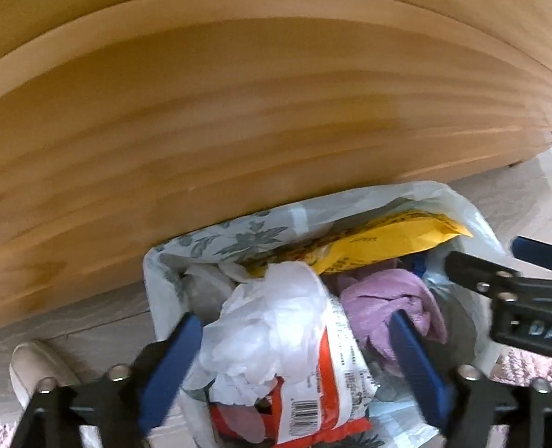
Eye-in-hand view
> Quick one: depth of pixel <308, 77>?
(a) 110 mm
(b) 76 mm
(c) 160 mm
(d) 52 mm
b
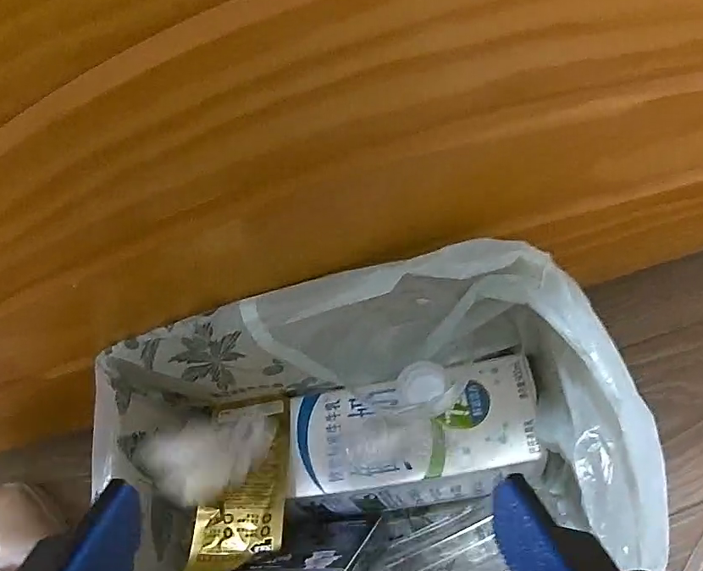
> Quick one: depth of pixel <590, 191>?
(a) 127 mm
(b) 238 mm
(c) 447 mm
b
